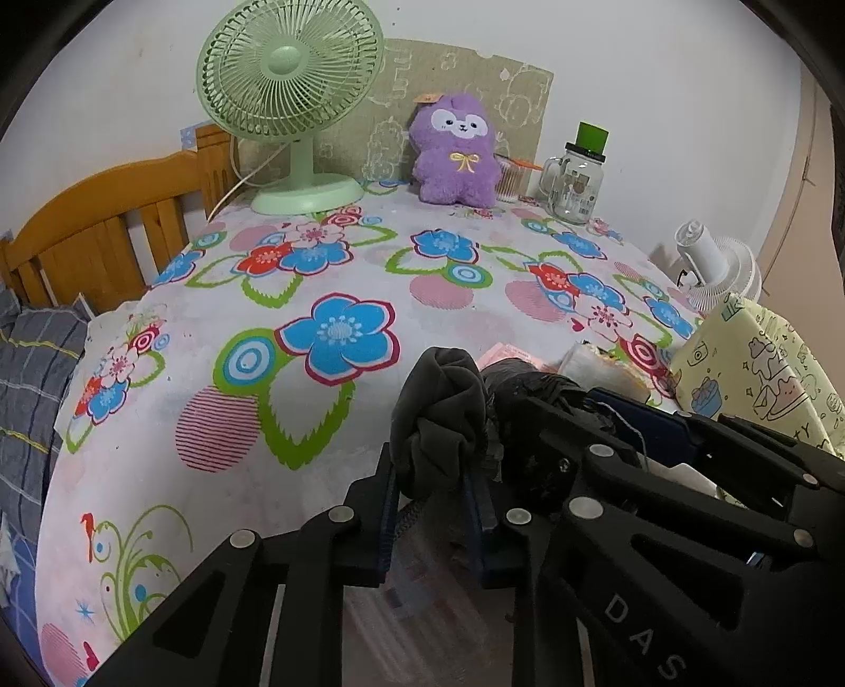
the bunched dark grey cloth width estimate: 3.3 cm
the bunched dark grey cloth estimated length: 5.2 cm
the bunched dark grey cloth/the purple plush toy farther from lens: The purple plush toy
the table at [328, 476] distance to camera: 14.6 cm
